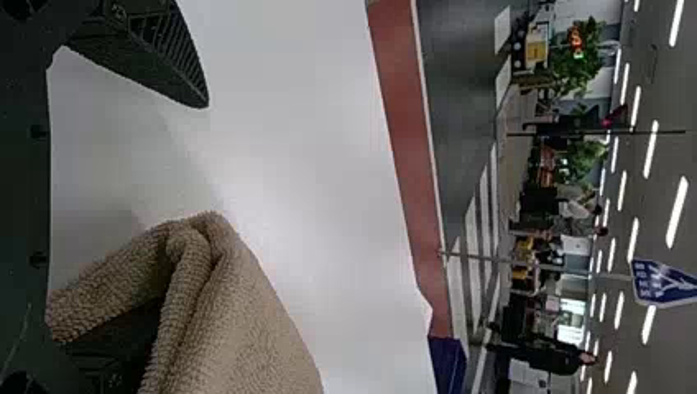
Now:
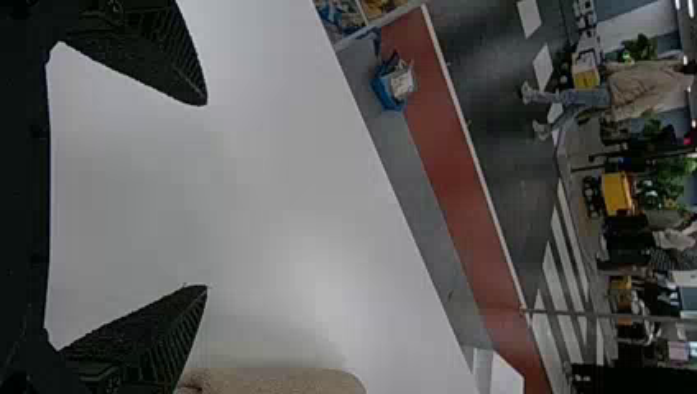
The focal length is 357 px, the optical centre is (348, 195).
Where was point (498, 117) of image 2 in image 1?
[453, 64]
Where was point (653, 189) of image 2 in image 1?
[566, 167]
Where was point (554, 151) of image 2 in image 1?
[496, 114]
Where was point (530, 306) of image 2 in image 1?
[448, 249]
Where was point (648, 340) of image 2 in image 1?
[533, 293]
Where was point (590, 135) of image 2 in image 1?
[529, 105]
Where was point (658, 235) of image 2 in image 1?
[562, 205]
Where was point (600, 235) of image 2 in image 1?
[517, 199]
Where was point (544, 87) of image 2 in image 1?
[498, 50]
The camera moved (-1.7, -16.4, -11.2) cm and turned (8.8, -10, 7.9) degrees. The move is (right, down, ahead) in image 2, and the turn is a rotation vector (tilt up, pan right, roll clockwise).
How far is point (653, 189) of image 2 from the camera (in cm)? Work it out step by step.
Match in image 1: (566, 167)
Lens distortion: small
Without the rotation = (566, 167) rotated by (-8.8, 10, -7.9) degrees = (657, 184)
Shift in y = 184 - 189 = -5 px, too small to triangulate
Depth: about 785.6 cm
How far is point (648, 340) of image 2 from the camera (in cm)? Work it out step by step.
Match in image 1: (533, 293)
Lens distortion: small
Without the rotation = (533, 293) rotated by (-8.8, 10, -7.9) degrees = (653, 335)
Shift in x = 653 - 648 = 5 px, too small to triangulate
Depth: about 633.1 cm
